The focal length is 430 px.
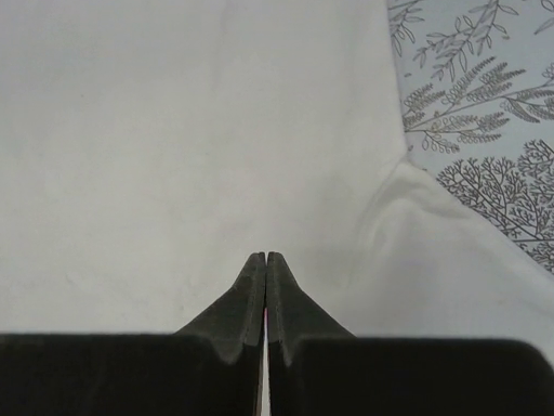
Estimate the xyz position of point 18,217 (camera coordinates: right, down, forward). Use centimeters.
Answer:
(-18.1, 0.6, 29.3)

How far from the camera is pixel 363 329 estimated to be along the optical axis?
0.722 ft

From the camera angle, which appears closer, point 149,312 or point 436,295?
point 436,295

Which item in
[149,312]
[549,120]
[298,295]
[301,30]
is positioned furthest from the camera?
[149,312]

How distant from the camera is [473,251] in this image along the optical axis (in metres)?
0.200

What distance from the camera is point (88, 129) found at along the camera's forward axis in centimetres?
26.6

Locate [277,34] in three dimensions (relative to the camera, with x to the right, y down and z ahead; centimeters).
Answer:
(0.0, -9.0, 22.1)

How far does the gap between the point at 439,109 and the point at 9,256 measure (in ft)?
0.977

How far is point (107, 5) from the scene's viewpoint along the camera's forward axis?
254 mm

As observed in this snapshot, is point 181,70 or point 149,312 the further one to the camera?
point 149,312

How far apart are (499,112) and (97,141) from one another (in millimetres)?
225

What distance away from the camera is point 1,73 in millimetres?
288

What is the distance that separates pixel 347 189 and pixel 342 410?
18.9cm

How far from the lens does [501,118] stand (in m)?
0.193

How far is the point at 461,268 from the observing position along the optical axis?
0.202 m

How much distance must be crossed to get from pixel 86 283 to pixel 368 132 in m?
0.203

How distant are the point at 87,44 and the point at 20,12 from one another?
2.45 inches

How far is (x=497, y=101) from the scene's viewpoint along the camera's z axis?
0.632 feet

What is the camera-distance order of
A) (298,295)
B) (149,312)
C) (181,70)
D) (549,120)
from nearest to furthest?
(298,295)
(549,120)
(181,70)
(149,312)

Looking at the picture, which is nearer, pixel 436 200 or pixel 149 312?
pixel 436 200

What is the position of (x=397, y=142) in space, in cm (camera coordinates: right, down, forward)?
(5.9, -3.2, 20.8)

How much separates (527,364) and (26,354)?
40 mm

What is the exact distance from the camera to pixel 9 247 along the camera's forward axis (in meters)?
0.299
